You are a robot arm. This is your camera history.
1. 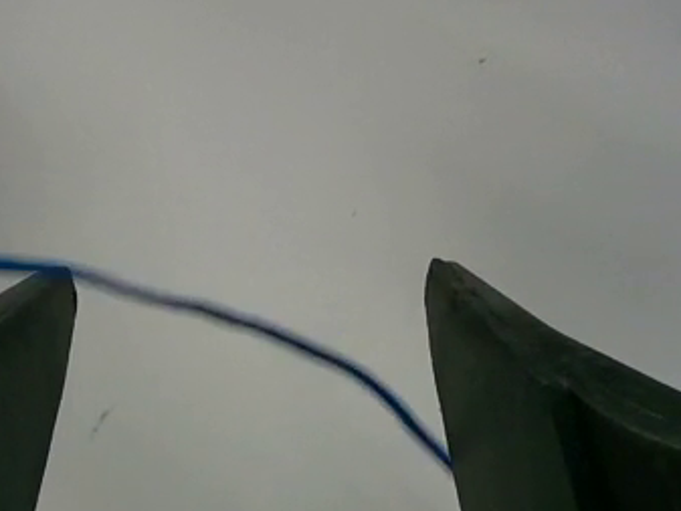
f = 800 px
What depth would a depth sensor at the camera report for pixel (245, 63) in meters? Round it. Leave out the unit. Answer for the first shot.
0.39

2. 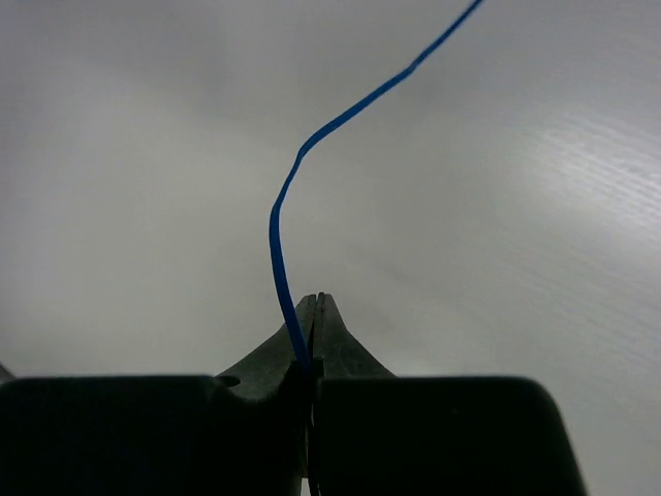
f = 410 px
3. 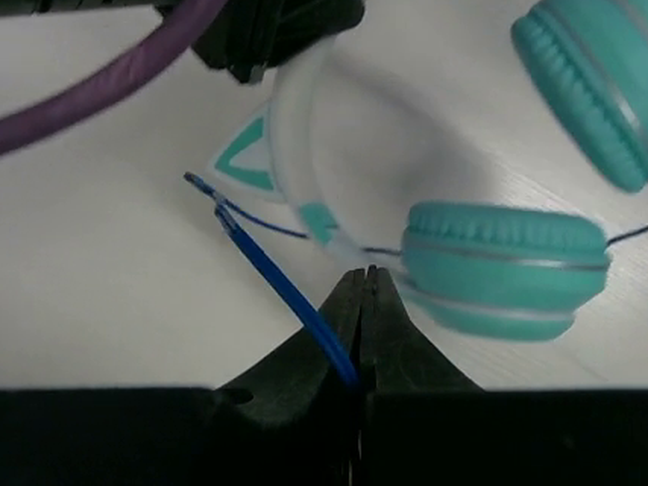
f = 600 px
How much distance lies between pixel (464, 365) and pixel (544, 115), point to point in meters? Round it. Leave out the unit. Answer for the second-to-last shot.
0.13

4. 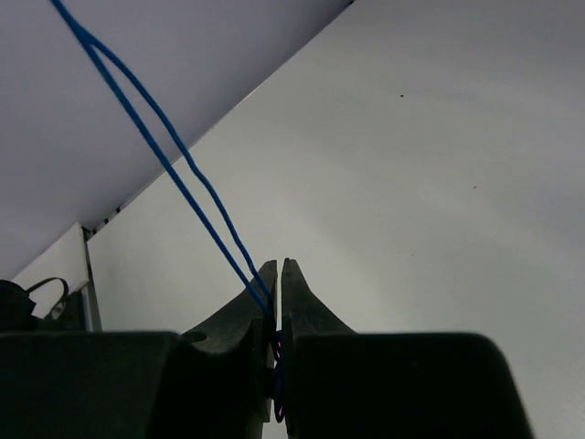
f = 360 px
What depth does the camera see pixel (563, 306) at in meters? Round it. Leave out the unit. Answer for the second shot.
0.20

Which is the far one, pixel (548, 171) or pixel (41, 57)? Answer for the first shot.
pixel (41, 57)

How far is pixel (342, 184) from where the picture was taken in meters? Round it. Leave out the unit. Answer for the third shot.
0.41

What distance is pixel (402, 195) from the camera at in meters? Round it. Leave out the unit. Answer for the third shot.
0.40

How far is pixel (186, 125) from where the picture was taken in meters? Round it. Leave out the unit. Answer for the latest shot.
0.70

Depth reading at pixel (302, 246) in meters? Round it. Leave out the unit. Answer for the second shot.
0.24

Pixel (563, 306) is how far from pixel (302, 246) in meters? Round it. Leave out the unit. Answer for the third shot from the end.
0.14

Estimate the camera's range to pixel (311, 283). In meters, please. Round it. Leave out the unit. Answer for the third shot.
0.40

